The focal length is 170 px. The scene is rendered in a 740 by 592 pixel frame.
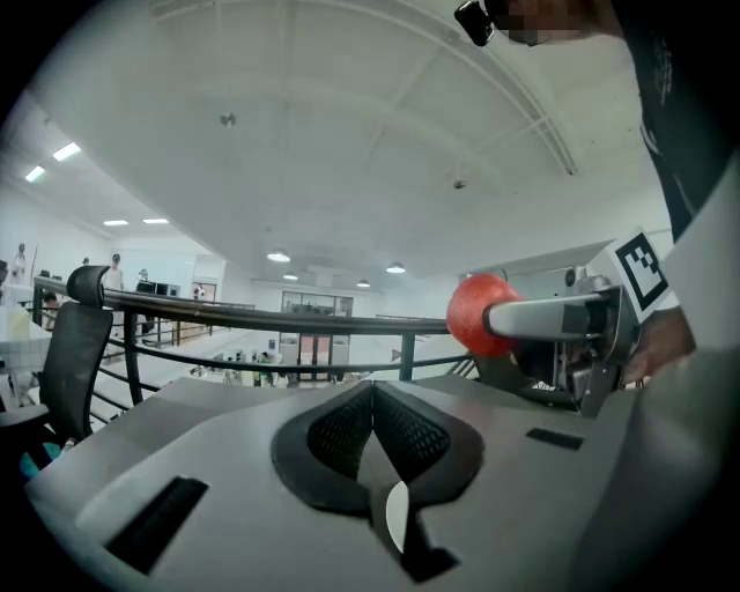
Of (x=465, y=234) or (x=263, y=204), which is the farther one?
(x=465, y=234)

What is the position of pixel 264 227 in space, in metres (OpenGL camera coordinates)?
(-3.006, 1.900, -4.261)

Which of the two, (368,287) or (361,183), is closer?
(361,183)

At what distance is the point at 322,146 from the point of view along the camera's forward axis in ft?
7.328

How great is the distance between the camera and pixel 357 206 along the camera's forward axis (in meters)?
3.734

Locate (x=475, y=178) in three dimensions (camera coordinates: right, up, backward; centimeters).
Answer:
(191.2, 214.4, -258.2)

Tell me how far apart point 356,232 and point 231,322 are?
180.10 inches

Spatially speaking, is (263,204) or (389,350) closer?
(263,204)

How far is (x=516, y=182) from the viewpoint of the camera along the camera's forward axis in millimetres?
2388

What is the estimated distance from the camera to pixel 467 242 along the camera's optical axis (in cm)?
390.6

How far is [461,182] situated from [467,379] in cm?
251.8

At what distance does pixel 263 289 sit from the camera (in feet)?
19.905

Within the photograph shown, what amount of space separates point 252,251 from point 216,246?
1853 millimetres

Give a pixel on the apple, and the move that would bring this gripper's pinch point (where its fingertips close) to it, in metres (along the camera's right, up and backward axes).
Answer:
(476, 313), offset (0.086, 0.036, -0.032)

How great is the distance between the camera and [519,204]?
9.000 feet

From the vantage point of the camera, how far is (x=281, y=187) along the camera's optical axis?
3056 mm

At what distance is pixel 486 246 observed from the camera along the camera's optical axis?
3.501 m

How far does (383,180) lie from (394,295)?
4353 millimetres
